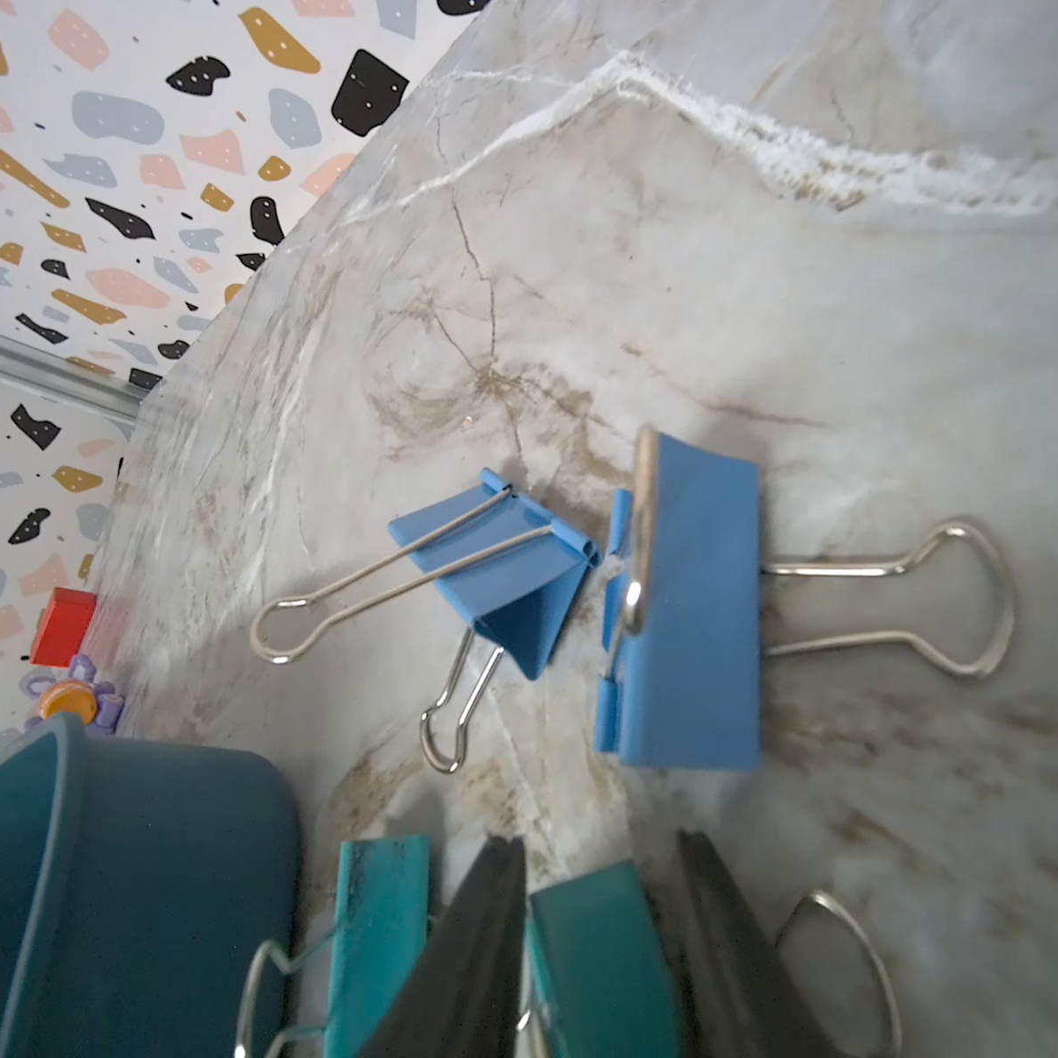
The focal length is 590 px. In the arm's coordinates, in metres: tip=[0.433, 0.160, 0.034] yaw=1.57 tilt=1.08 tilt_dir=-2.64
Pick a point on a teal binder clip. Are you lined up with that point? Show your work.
Teal binder clip: at (601, 1001)
Spot straight below the gripper: (647, 860)
Gap right in the image: about -0.002 m
Gap up in the image: about -0.018 m
Image right, in the arm's axes = (cos(yaw), sin(yaw)) = (cos(1.57), sin(1.57)) = (0.001, 1.000)
Image up, in the arm's axes = (-sin(yaw), cos(yaw)) = (-1.000, 0.001)
Move = gap right * image right + gap up * image up = -0.002 * (0.001, 1.000) + (-0.018) * (-1.000, 0.001) = (0.018, -0.002) m
New position = tip + move = (0.433, 0.160) + (0.018, -0.002) = (0.451, 0.158) m
Length of the move = sqrt(0.018^2 + (-0.002)^2) = 0.018 m
Lined up (within 0.02 m)? 0.018 < 0.02, so yes
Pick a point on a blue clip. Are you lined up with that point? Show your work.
Blue clip: at (683, 666)
Spot straight below the gripper: (647, 860)
Gap right in the image: about 0.019 m
Gap up in the image: about 0.027 m
Image right, in the arm's axes = (cos(yaw), sin(yaw)) = (cos(1.57), sin(1.57)) = (0.001, 1.000)
Image up, in the arm's axes = (-sin(yaw), cos(yaw)) = (-1.000, 0.001)
Move = gap right * image right + gap up * image up = 0.019 * (0.001, 1.000) + 0.027 * (-1.000, 0.001) = (-0.027, 0.019) m
New position = tip + move = (0.433, 0.160) + (-0.027, 0.019) = (0.406, 0.179) m
Length of the move = sqrt((-0.027)^2 + 0.019^2) = 0.033 m
Lined up (within 0.02 m)? 0.033 >= 0.02, so no
